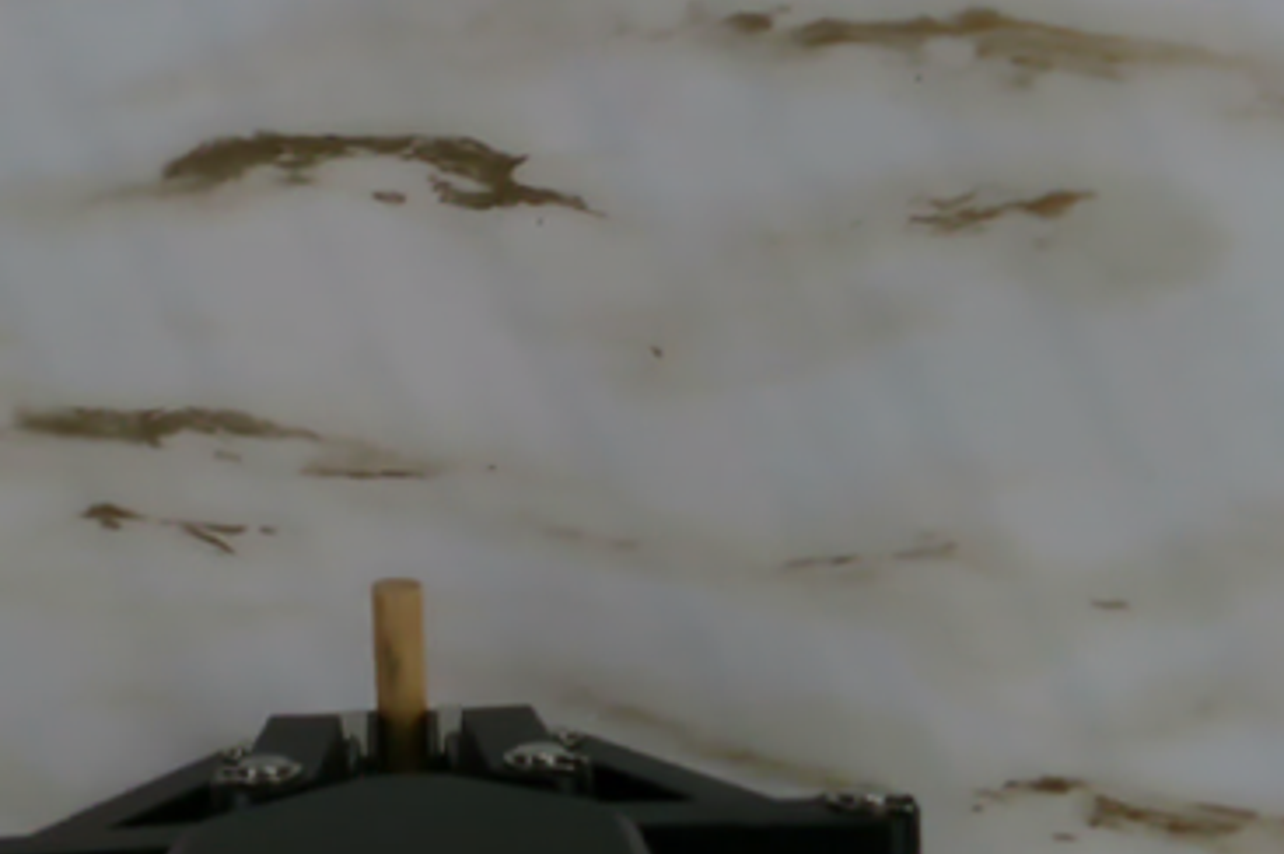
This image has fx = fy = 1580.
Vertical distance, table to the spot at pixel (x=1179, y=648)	0mm
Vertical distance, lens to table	404mm
